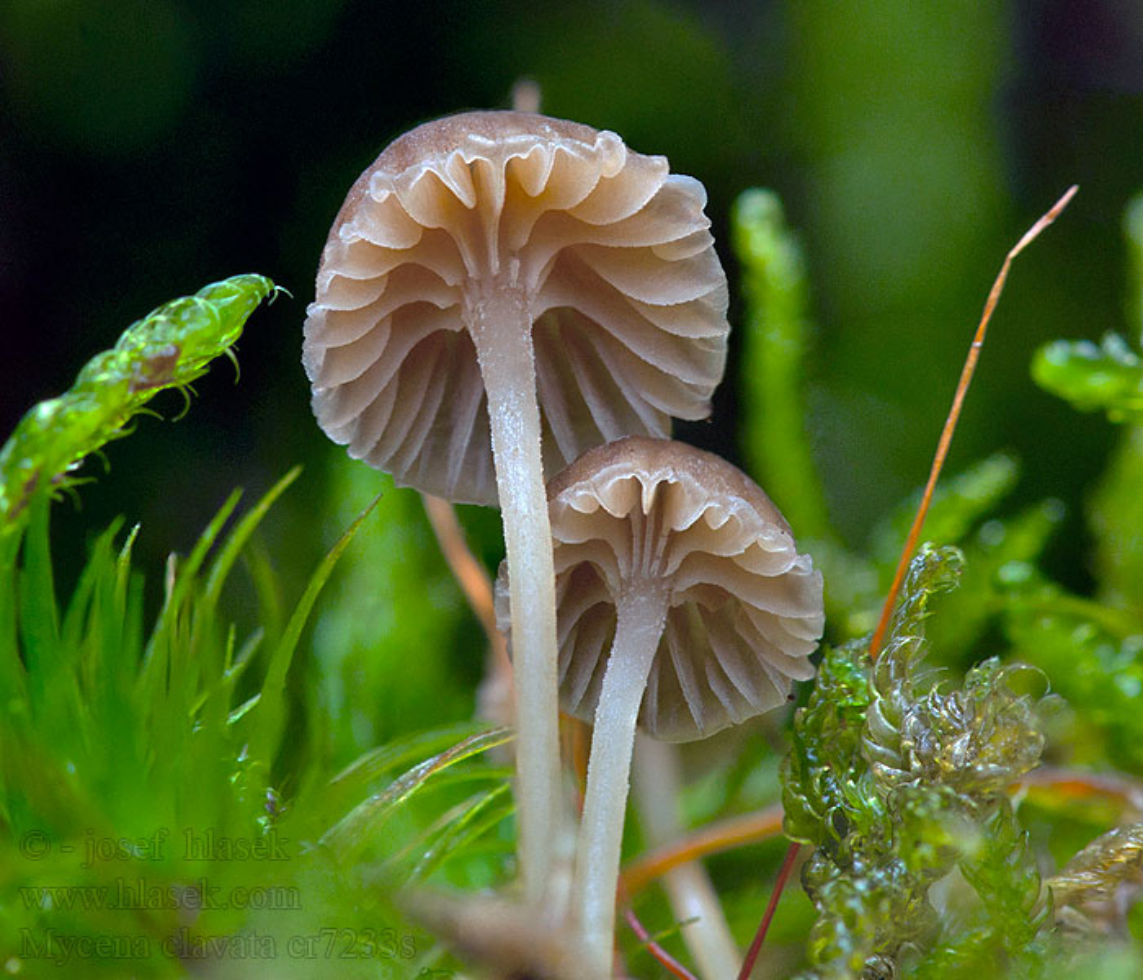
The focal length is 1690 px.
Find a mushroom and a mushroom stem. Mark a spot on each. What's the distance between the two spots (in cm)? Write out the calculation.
Mushroom: pixel (511, 348), depth ≈ 4.5 cm
Mushroom stem: pixel (523, 572), depth ≈ 4.2 cm
Difference in the image plane ≈ 0.6 cm
Depth difference = 4.5 − 4.2 = 0.3 cm
Straight-line distance = √(difference in the image plane² + depth difference²) = √(0.6² + 0.3²) = 0.7 cm
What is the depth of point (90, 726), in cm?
3.8
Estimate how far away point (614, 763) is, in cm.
4.2
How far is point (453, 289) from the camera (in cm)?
4.6
